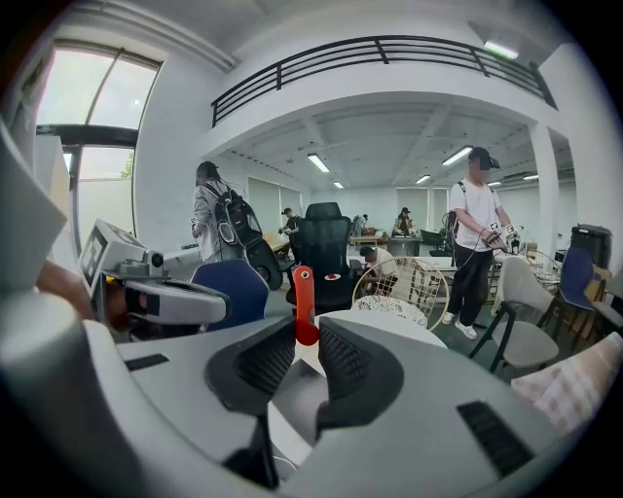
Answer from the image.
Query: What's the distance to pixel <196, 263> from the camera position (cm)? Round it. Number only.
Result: 189
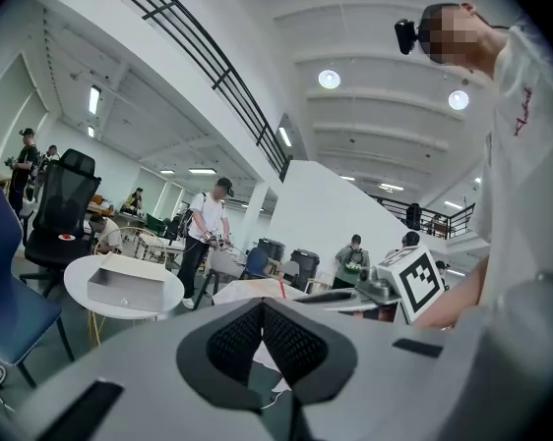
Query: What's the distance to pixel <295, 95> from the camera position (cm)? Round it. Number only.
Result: 391
